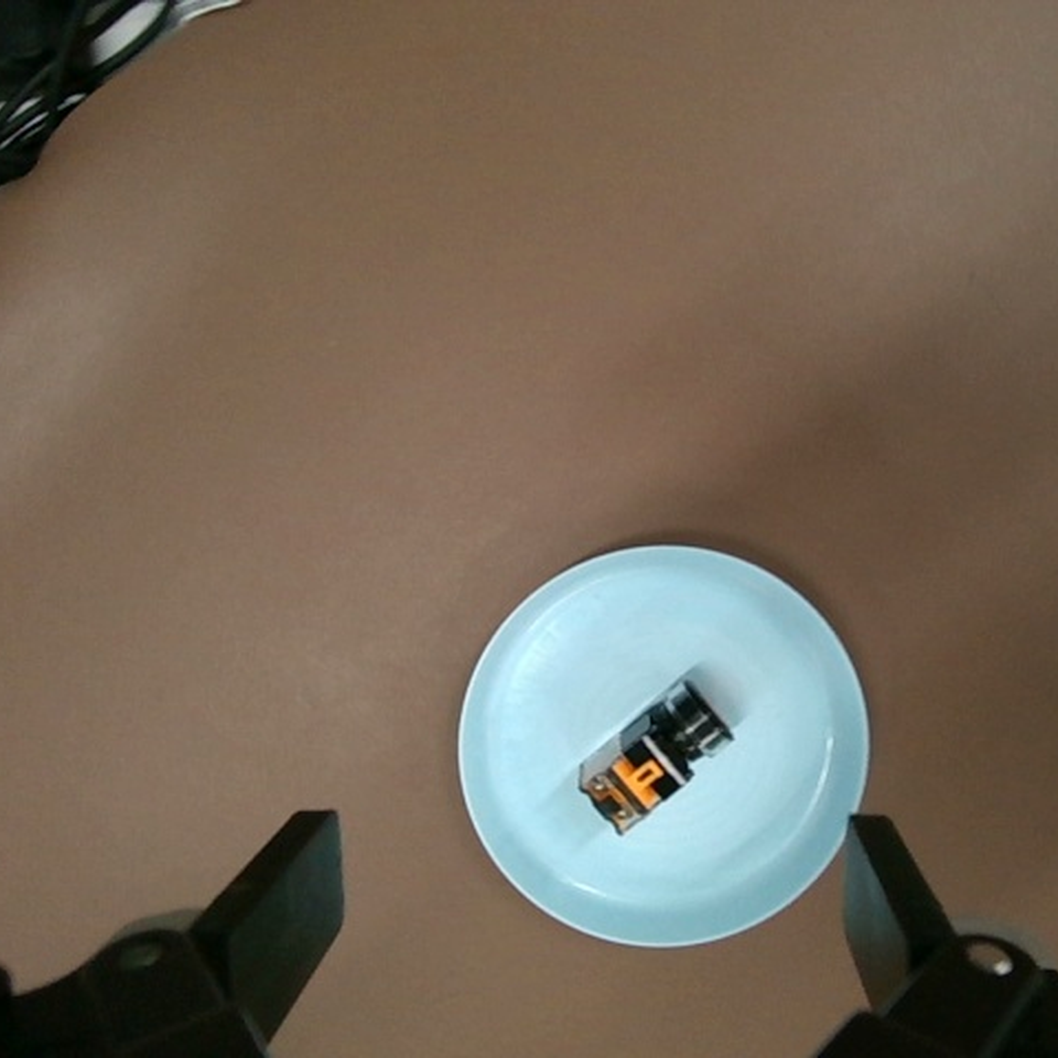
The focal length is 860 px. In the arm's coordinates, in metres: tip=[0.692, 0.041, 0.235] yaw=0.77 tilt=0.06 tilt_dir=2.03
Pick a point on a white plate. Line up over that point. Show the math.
White plate: at (620, 627)
Spot straight below the gripper: (618, 657)
Gap right in the image: about 0.001 m
Gap up in the image: about 0.014 m
Image right, in the arm's axes = (cos(yaw), sin(yaw)) = (cos(0.77), sin(0.77)) = (0.718, 0.696)
Image up, in the arm's axes = (-sin(yaw), cos(yaw)) = (-0.696, 0.718)
Move = gap right * image right + gap up * image up = 0.001 * (0.718, 0.696) + 0.014 * (-0.696, 0.718) = (-0.009, 0.011) m
Target = tip + move = (0.692, 0.041) + (-0.009, 0.011) = (0.683, 0.052) m
Length of the move = sqrt((-0.009)^2 + 0.011^2) = 0.014 m
Already lined up (within 0.02 m)? 0.014 < 0.02, so yes
